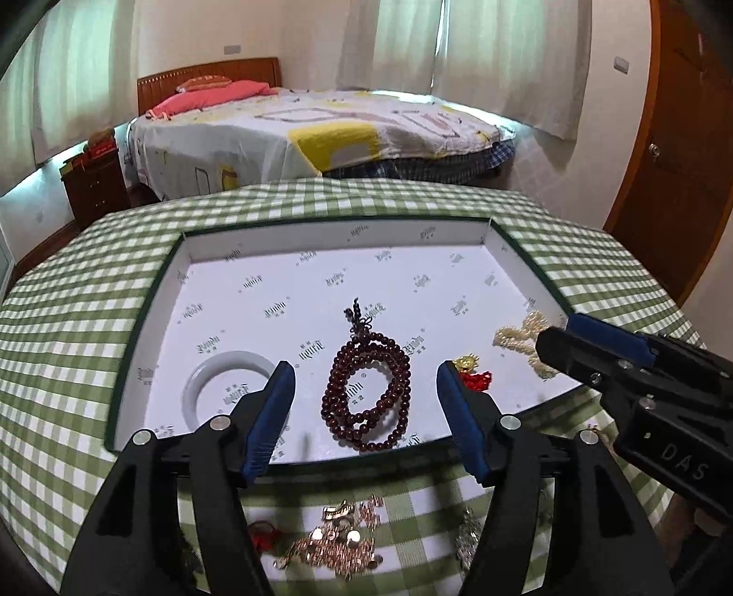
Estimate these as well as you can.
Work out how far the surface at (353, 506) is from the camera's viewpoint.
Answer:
~119 millimeters
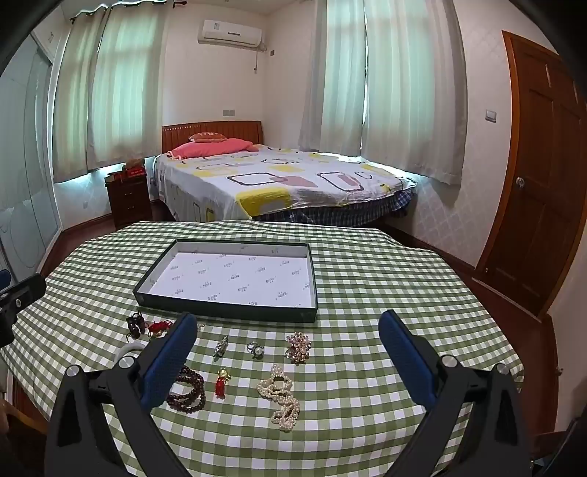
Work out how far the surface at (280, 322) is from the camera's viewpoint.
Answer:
~355 millimeters
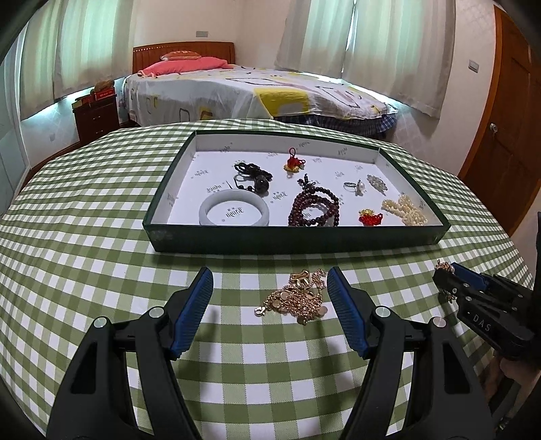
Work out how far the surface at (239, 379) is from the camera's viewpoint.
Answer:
~101 millimeters
